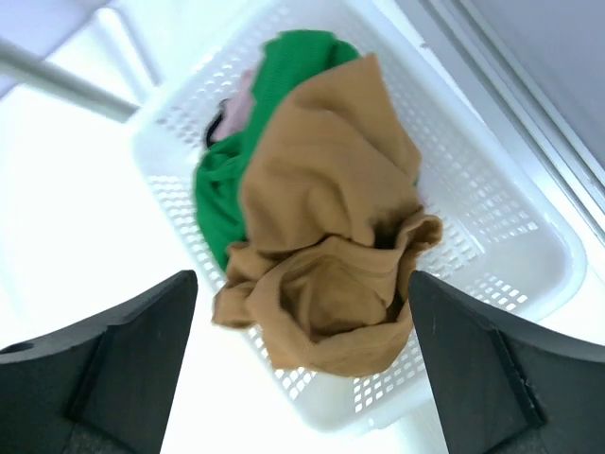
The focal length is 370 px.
The spot at (570, 169) has a depth from the camera of 0.369 metres.
The spot at (185, 116) is farther from the camera than the spot at (268, 203) by 0.102 metres.
The z-distance from the camera to the basket near (492, 208) is 0.339 metres.
The 3D distance between the spot at (570, 169) and the basket near (492, 208) comes to 0.108 metres.
